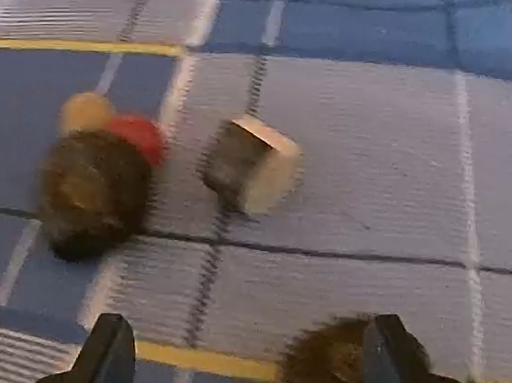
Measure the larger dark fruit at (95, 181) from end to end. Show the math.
Physical size ~ 4.5 cm
Edges: (95, 131), (95, 256)
Apparent size = 256 - 131 = 125 px
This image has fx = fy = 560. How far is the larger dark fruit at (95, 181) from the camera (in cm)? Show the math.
Distance from the camera = focal length * physical size / apparent size = 560 * 4.5 / 125 = 20.2 cm
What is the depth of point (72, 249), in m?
0.198
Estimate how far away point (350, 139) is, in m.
0.232
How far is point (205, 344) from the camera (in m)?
0.180
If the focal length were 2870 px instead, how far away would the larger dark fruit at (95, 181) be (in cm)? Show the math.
Distance from the camera = focal length * physical size / apparent size = 2870 * 4.5 / 125 = 103.3 cm
